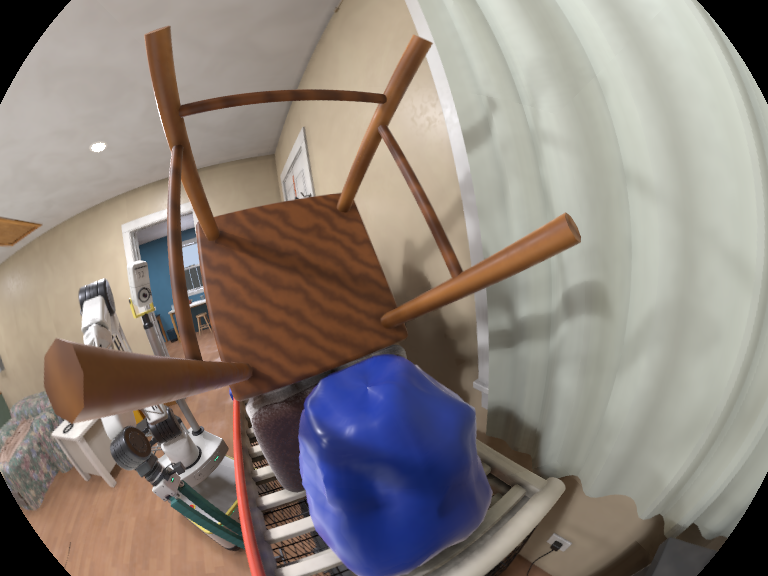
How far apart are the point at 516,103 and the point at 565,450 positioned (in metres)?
0.633

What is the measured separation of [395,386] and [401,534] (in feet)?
0.654

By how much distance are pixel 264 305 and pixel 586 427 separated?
25.63 inches

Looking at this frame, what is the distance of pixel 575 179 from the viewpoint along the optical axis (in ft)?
0.812

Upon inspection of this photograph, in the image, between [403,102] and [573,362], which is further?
[403,102]

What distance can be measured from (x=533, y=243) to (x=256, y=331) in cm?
44.7

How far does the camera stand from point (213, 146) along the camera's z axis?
5.733ft

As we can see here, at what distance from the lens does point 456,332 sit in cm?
69.5

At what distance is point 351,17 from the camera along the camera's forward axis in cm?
62.0

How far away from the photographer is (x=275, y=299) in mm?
455

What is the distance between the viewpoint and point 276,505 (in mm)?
380

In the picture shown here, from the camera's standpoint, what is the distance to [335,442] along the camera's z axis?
0.659ft

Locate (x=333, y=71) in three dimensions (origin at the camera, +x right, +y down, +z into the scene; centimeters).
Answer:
(-23.3, -99.7, 86.9)

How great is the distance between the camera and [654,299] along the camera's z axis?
0.193m

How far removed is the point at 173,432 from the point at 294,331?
3.472 ft

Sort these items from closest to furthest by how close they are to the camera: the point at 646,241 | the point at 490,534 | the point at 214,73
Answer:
the point at 646,241 < the point at 490,534 < the point at 214,73

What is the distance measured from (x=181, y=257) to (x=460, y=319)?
632 millimetres

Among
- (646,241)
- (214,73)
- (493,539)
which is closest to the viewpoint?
(646,241)

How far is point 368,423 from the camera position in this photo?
211mm

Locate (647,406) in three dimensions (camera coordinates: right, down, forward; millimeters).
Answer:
(391, 176, 204)

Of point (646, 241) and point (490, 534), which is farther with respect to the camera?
point (490, 534)

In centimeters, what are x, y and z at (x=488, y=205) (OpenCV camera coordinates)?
(19.1, -15.0, 42.5)

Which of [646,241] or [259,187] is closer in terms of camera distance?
[646,241]
